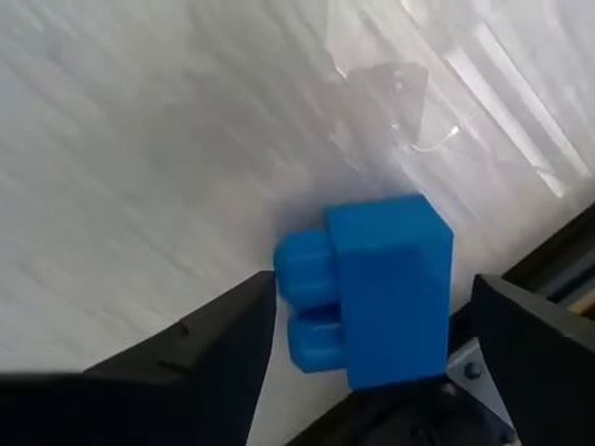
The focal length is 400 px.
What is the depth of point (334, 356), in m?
0.144
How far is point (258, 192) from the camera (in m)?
0.147
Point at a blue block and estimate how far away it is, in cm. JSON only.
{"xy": [363, 271], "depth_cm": 12.9}
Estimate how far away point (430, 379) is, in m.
0.177
